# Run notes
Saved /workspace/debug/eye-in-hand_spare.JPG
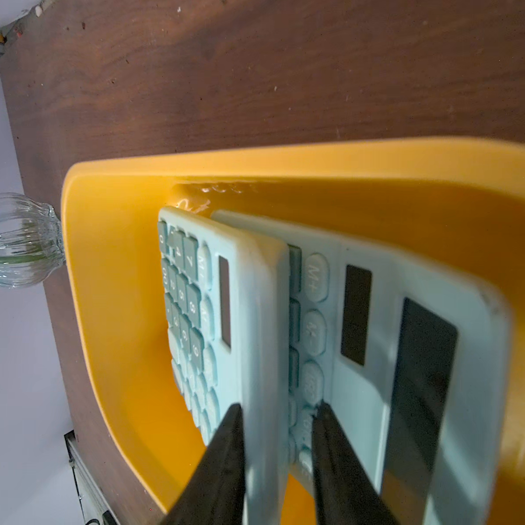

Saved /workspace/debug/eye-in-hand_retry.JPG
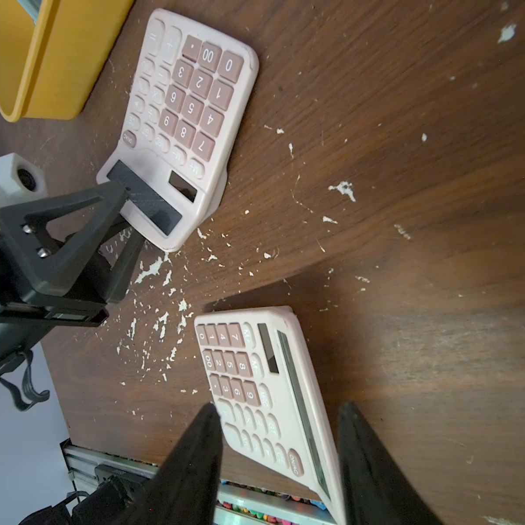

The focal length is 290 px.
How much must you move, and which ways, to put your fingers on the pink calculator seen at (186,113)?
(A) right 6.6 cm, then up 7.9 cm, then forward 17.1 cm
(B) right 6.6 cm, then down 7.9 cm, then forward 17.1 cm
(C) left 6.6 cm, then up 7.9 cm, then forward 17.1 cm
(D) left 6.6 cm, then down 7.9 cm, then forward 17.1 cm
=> (C) left 6.6 cm, then up 7.9 cm, then forward 17.1 cm
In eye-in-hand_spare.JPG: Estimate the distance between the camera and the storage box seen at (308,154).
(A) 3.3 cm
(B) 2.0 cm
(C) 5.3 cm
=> (C) 5.3 cm
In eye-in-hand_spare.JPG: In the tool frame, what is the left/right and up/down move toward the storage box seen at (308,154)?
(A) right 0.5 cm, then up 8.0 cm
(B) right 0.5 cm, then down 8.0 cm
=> (A) right 0.5 cm, then up 8.0 cm
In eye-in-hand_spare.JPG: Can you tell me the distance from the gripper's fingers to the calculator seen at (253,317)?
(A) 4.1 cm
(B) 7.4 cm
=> (A) 4.1 cm
